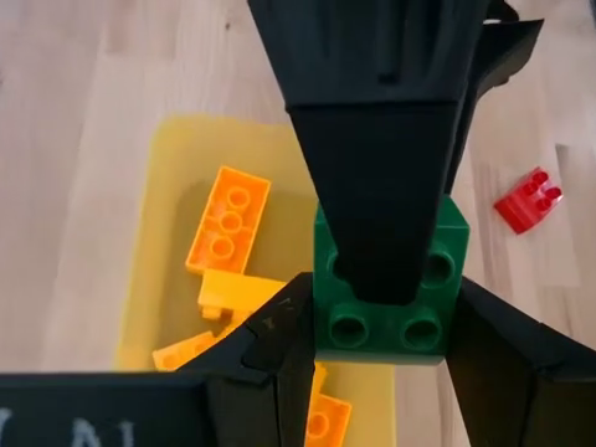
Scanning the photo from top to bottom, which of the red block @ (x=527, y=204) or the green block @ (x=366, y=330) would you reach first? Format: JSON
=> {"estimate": "the red block"}
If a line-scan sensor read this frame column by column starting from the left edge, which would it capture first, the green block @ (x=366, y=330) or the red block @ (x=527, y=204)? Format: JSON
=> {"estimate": "the green block"}
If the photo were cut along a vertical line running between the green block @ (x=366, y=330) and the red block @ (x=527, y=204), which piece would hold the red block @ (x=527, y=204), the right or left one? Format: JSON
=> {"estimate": "right"}
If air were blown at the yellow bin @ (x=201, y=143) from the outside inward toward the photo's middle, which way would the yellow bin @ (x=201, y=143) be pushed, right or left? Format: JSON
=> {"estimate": "right"}
